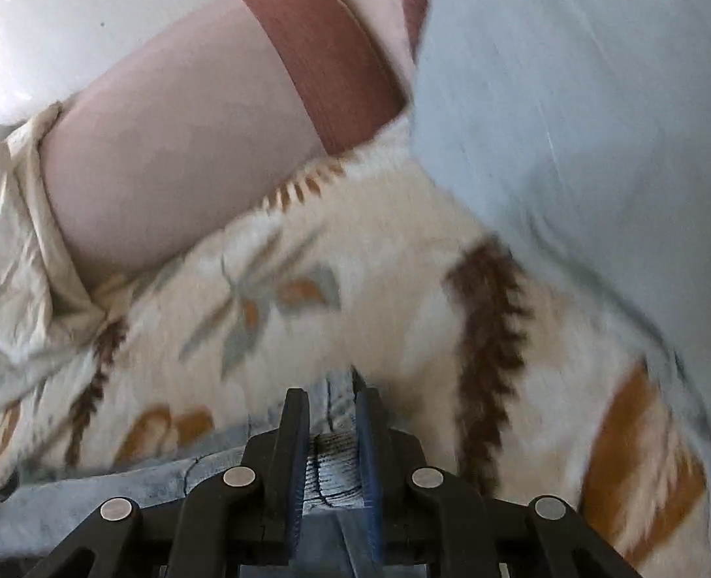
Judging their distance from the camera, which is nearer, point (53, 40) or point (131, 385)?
point (131, 385)

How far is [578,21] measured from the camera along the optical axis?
0.166 meters

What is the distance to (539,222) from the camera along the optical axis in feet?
0.872

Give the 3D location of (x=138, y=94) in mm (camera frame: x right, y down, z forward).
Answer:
(-250, -231, 380)

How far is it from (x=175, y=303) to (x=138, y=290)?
0.088 metres

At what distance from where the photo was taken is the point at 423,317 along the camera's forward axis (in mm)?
289

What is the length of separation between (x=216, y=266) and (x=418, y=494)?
0.378m

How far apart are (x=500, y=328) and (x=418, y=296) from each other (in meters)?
0.067

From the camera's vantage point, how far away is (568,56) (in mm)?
184

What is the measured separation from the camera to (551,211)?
25.1 cm

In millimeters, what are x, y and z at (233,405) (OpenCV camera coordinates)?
(-95, 91, 294)

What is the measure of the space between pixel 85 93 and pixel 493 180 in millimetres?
585

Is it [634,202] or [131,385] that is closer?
[634,202]

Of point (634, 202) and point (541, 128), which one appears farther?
point (541, 128)

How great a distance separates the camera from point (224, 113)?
0.389 meters

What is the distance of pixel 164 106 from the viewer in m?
0.379

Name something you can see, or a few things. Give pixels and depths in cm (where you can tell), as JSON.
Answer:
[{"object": "jeans", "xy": [331, 455]}, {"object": "pale blue quilt", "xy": [625, 57], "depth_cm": 15.1}, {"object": "blanket", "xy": [396, 279], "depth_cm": 31.6}, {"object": "pink bolster", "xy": [174, 142], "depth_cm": 39.1}]

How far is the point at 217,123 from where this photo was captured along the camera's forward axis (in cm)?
39.2
